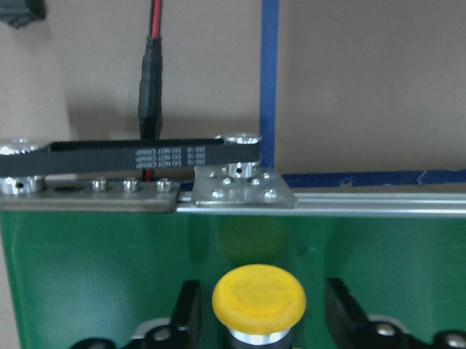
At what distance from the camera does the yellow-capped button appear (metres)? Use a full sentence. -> Seen from the camera, the yellow-capped button lies at a depth of 0.139 m.
